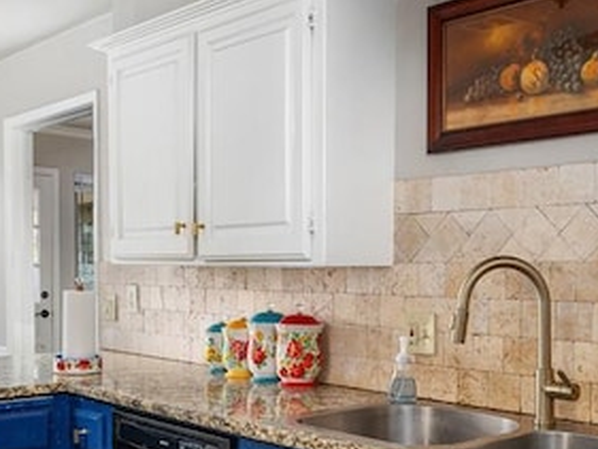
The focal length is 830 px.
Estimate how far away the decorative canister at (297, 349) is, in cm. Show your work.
Edges: (299, 311), (298, 387)
True span ≈ 23.8 cm
Span in pixels = √((299 - 298)² + (387 - 311)²) = 76 px
Depth = focal length · true span / span in pixels = 830 · 23.8 / 76 = 259.9 cm
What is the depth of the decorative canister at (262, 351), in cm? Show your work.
Edges: (265, 309), (260, 383)
True span ≈ 24.0 cm
Span in pixels = √((265 - 260)² + (383 - 309)²) = 74 px
Depth = focal length · true span / span in pixels = 830 · 24.0 / 74 = 269.2 cm
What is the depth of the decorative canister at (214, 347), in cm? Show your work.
Edges: (215, 322), (214, 374)
True span ≈ 18.3 cm
Span in pixels = √((215 - 214)² + (374 - 322)²) = 52 px
Depth = focal length · true span / span in pixels = 830 · 18.3 / 52 = 292.1 cm
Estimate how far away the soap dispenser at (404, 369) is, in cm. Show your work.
Edges: (402, 335), (402, 403)
True span ≈ 18.5 cm
Span in pixels = 403 - 335 = 68 px
Depth = focal length · true span / span in pixels = 830 · 18.5 / 68 = 225.8 cm
